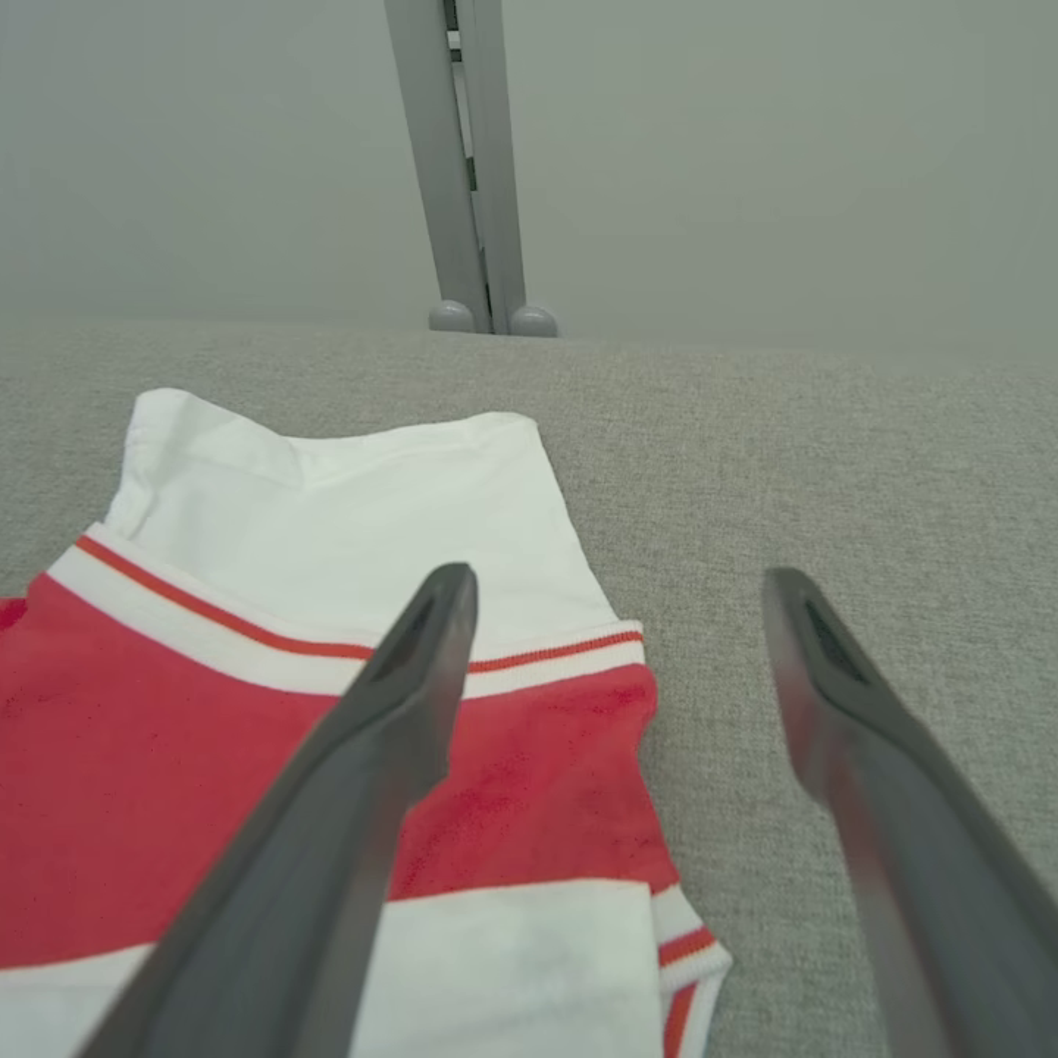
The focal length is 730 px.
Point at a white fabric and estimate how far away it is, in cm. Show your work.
Pixel: (316, 523)
Opposite edges: (110, 507), (576, 539)
Size in the image = √((576 − 110)² + (539 − 507)²) = 467 px
Physical size ≈ 13.3 cm
Distance from the camera = focal length × physical size ÷ size in the image = 730 × 13.3 ÷ 467 = 20.8 cm
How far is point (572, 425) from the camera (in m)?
0.272
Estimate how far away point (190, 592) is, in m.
0.192
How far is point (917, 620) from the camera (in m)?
0.198
